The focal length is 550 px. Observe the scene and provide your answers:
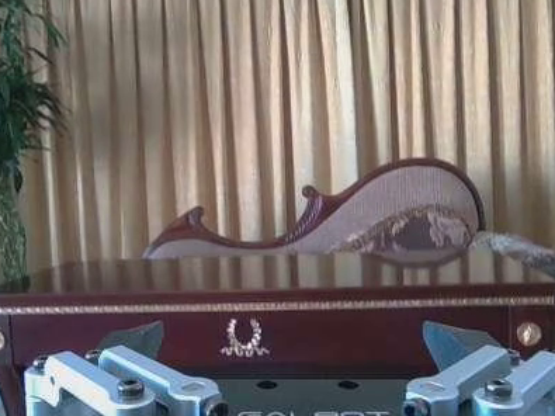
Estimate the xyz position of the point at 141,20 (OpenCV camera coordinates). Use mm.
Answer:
(-814, -1123, 3254)

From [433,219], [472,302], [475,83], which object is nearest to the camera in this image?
[472,302]

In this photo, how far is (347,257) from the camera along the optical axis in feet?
4.395

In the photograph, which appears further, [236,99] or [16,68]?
[236,99]

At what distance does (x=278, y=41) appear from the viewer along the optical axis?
3.182 meters

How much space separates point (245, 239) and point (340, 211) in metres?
0.798

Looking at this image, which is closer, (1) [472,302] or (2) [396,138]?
(1) [472,302]

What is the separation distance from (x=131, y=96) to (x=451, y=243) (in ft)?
6.740

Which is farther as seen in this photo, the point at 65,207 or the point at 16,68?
the point at 65,207

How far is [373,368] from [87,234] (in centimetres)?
269.1

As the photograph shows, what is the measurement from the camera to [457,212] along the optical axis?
240.0cm

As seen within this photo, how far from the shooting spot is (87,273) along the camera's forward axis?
1348 mm

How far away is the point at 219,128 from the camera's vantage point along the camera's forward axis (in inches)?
127.64

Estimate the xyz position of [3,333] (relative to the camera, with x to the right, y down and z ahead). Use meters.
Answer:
(-0.583, 0.268, 1.153)

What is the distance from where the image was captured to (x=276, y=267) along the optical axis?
4.195ft

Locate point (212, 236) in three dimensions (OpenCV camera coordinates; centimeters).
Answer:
(-32.3, 14.3, 274.0)

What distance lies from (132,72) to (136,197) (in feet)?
2.471

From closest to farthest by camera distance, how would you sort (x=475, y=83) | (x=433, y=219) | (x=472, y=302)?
(x=472, y=302), (x=433, y=219), (x=475, y=83)

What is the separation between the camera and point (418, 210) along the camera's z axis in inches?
93.60

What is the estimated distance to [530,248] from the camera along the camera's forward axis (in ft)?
6.299

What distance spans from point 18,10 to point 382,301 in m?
2.601

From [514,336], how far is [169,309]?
2.189ft

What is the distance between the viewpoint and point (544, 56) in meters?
3.063
